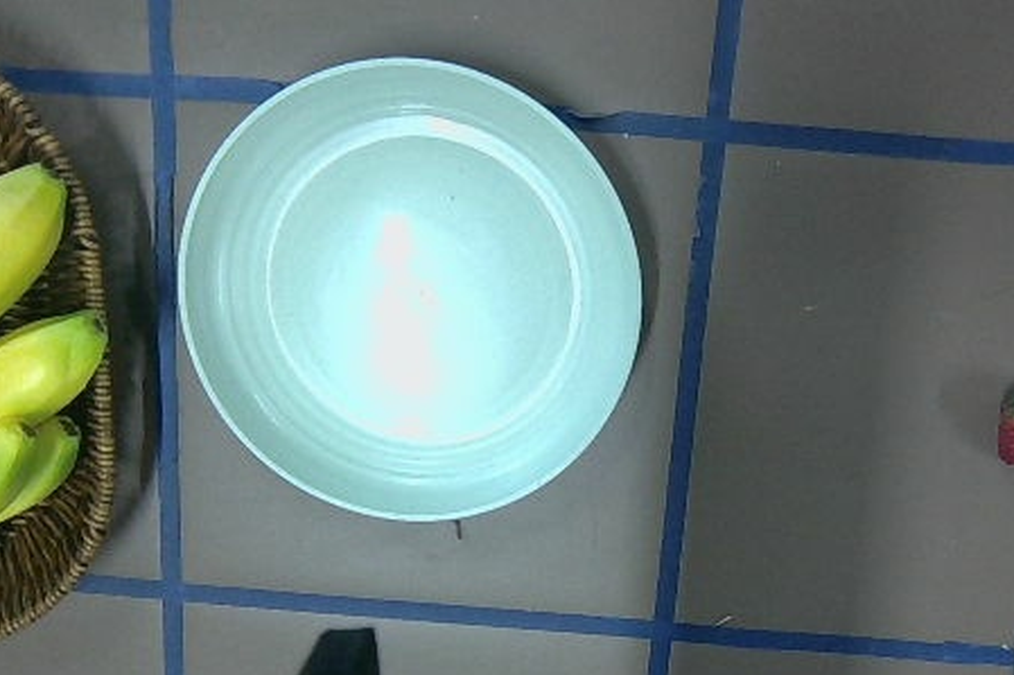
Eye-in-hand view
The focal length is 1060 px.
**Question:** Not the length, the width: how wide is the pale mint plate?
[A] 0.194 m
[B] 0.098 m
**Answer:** [A]

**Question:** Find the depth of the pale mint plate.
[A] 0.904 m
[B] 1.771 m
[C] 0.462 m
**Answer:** [C]

